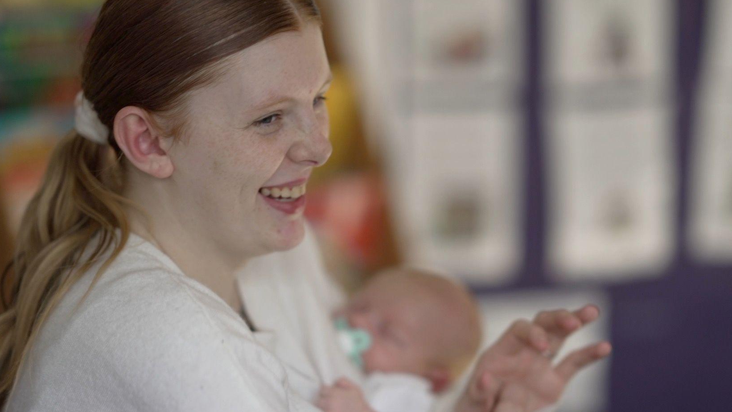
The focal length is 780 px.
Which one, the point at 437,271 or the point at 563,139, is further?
the point at 563,139

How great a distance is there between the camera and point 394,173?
255 cm

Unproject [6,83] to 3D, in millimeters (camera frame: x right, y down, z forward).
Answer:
(-792, -270, 1717)

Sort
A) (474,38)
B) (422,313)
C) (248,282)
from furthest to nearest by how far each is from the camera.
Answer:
(474,38) → (422,313) → (248,282)

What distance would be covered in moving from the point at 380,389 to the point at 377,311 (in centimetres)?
19

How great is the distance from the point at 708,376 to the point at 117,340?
269cm

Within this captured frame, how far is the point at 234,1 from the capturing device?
2.75 feet

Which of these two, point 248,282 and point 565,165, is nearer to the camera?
point 248,282

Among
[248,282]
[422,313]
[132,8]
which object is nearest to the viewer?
[132,8]

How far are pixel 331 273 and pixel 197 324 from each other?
1.04 metres

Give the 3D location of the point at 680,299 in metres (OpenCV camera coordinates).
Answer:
(1.15, 0.34, 2.86)

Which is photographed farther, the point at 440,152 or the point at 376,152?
the point at 440,152

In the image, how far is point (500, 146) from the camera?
104 inches

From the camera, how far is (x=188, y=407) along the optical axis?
2.46ft

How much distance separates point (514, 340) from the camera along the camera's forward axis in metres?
1.16

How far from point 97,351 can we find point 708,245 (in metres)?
2.56

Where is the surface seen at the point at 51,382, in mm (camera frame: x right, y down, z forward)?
(-332, 186, 821)

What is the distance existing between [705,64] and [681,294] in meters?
0.83

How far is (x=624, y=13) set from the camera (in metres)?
2.67

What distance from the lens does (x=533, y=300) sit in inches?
109

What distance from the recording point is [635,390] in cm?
289

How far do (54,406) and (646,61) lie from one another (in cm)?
237

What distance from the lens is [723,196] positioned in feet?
9.30
